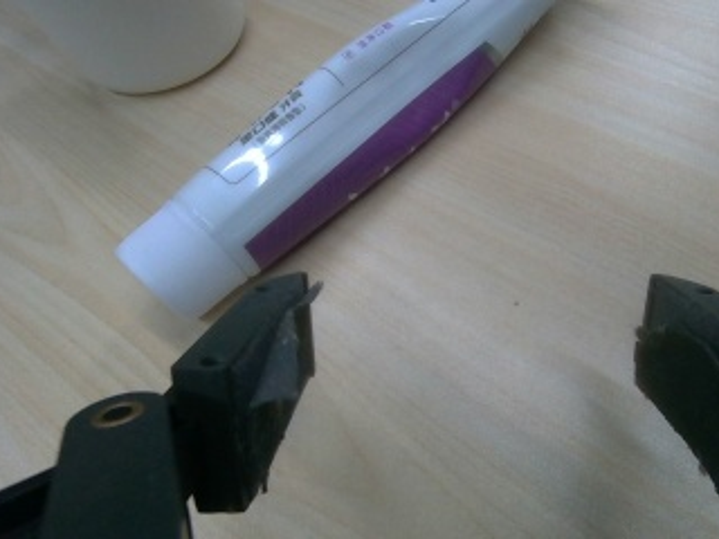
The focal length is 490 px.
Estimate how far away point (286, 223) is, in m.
0.134
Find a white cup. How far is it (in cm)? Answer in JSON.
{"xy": [142, 46], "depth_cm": 17.5}
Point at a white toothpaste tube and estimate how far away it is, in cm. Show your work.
Pixel: (376, 99)
Edges: (298, 84), (378, 179)
Size in the image = √((378 - 298)² + (179 - 84)²) = 124 px
Real size ≈ 3.5 cm
Depth = focal length × real size / size in the image = 490 × 3.5 / 124 = 13.8 cm
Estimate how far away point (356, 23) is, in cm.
20.6
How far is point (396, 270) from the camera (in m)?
0.145
